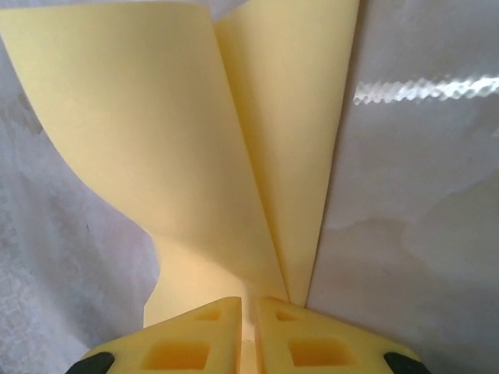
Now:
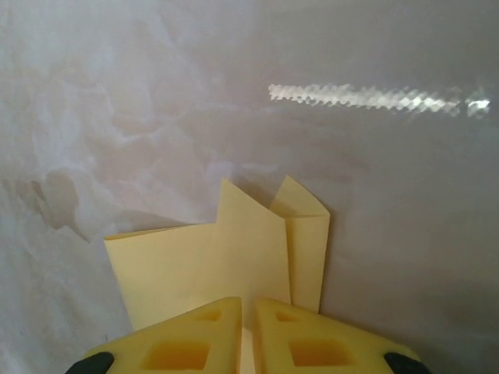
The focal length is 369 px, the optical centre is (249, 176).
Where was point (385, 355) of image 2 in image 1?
on the gripper
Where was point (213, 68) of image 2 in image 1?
out of view
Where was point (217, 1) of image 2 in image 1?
out of view
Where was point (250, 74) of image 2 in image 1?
out of view
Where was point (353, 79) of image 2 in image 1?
out of view
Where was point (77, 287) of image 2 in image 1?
[62, 187]
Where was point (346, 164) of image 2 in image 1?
out of view
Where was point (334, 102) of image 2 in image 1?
out of view
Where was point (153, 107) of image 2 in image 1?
out of view
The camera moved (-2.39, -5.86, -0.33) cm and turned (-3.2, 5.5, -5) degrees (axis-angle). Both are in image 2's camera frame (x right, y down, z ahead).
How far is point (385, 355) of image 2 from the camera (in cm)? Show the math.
Match in image 1: it moves with the camera, so can't triangulate
Depth ~ 6.2 cm
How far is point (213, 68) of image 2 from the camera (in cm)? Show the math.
Match in image 1: out of view, so can't triangulate
Depth ~ 8.2 cm
